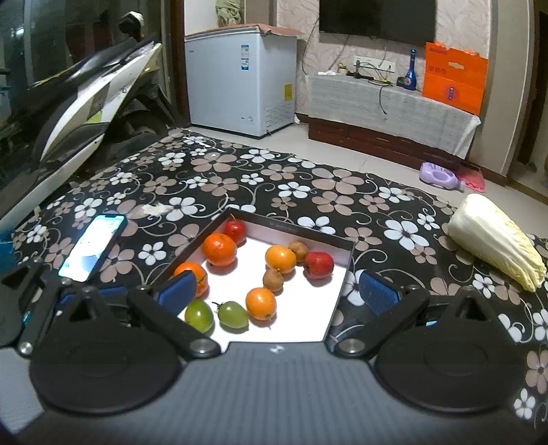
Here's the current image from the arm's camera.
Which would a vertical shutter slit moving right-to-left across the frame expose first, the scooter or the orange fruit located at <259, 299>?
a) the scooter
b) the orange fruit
b) the orange fruit
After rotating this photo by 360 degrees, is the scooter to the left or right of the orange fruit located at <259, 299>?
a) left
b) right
a) left
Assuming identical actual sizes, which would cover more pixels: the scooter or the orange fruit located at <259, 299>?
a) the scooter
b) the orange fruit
b) the orange fruit
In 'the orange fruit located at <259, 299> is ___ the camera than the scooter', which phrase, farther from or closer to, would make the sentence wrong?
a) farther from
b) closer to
a) farther from
